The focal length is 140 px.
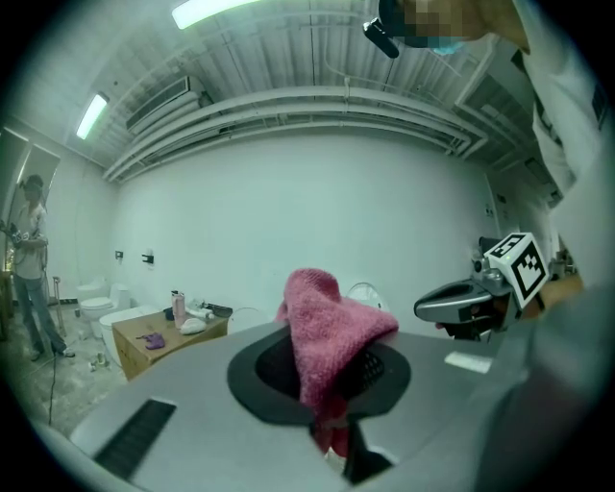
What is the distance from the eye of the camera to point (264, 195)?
1310 millimetres

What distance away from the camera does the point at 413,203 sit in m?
1.186

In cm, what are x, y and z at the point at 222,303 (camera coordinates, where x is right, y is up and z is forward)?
(-82.3, -55.9, 121.7)

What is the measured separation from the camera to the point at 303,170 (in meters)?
1.312

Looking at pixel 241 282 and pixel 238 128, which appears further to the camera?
pixel 238 128

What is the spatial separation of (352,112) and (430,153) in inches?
40.95

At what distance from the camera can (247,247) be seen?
1260 mm

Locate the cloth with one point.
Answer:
(327, 327)

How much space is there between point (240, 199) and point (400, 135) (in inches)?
76.19

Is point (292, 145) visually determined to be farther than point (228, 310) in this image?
Yes

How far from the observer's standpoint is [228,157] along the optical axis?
142.3 cm

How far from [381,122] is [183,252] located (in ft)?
8.377

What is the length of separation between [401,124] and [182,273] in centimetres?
288.0

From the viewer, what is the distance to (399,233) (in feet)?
3.818

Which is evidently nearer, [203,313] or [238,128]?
[203,313]

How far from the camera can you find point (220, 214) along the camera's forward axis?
132.8cm

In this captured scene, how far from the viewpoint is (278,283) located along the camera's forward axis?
1.195 m

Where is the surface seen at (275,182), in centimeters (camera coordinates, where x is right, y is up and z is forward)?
(-32.1, 60.9, 132.0)
